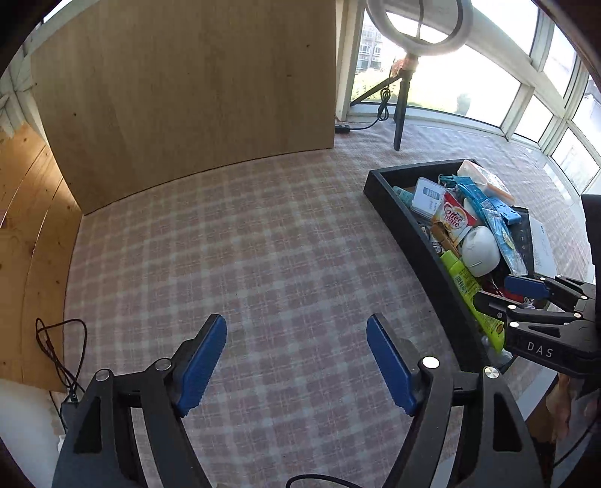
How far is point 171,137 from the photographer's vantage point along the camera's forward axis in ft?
0.98

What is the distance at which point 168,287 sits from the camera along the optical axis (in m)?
0.27

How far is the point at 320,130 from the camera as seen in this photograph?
0.38 m

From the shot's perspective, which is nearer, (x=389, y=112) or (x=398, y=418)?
(x=398, y=418)

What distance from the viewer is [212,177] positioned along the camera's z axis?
370 millimetres

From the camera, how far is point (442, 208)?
0.27m

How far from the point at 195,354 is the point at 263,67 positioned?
0.36 m

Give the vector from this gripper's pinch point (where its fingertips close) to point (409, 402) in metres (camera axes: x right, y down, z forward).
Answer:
(0.037, 0.016, -0.073)

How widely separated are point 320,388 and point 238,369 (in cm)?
9.4

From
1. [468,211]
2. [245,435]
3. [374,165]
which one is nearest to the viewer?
[245,435]

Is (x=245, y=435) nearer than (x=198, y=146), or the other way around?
(x=245, y=435)

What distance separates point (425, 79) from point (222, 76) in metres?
0.66

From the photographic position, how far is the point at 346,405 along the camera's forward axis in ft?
0.69

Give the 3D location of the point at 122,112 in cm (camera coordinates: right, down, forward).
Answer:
(-26.8, -21.2, 22.6)

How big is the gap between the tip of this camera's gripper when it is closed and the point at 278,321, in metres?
0.14

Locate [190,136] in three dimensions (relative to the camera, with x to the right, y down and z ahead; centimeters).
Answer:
(-17.3, -18.4, 31.1)

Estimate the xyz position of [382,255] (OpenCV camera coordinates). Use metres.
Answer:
(0.115, 0.006, 0.302)

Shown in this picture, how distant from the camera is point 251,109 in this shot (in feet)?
1.02

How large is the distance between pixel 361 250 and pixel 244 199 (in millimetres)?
190

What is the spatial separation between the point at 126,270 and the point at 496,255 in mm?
517

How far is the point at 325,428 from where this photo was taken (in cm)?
19.6

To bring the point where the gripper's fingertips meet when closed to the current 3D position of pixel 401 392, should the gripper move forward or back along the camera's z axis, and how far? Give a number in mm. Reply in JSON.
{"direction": "back", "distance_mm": 65}

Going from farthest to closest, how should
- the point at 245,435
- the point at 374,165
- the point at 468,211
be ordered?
the point at 374,165
the point at 468,211
the point at 245,435

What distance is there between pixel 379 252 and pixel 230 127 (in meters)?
0.30

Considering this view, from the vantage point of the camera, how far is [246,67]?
0.830 feet

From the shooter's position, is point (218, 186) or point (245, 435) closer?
point (245, 435)

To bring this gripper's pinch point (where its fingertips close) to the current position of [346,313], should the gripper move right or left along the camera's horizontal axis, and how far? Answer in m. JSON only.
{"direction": "right", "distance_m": 0.059}
